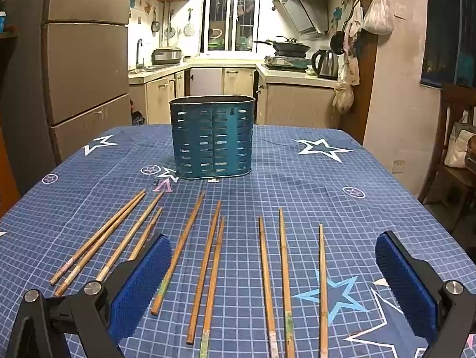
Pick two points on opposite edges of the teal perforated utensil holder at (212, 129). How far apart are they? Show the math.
Physical size ≈ 14.3 cm
Opposite edges: (173, 139), (252, 134)
Size in pixels = √((252 - 173)² + (139 - 134)²) = 79 px
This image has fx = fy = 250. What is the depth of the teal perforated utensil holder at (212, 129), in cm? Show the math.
Depth = focal length · physical size / size in pixels = 250 · 14.3 / 79 = 45.3 cm
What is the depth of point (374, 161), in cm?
58.0
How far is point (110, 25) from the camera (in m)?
0.82
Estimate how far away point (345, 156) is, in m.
0.59
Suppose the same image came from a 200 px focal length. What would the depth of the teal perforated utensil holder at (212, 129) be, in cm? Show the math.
Depth = focal length · physical size / size in pixels = 200 · 14.3 / 79 = 36.2 cm
